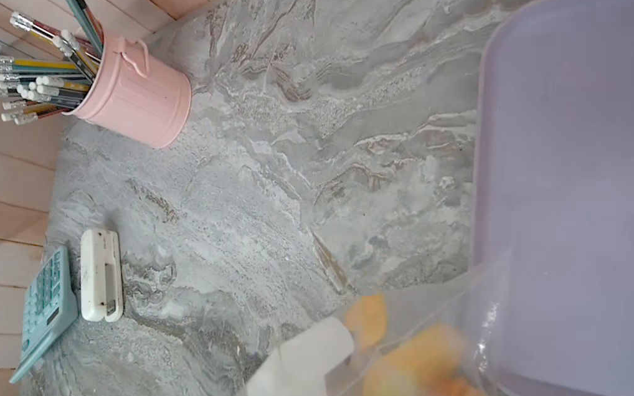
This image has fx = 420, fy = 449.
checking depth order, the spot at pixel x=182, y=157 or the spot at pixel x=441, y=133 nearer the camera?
spot at pixel x=441, y=133
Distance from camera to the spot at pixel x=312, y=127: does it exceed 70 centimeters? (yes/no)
No
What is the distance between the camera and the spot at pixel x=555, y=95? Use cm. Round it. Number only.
28
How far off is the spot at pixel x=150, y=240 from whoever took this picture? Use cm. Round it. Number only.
46
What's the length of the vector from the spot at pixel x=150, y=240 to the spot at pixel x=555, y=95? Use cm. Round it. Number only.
40
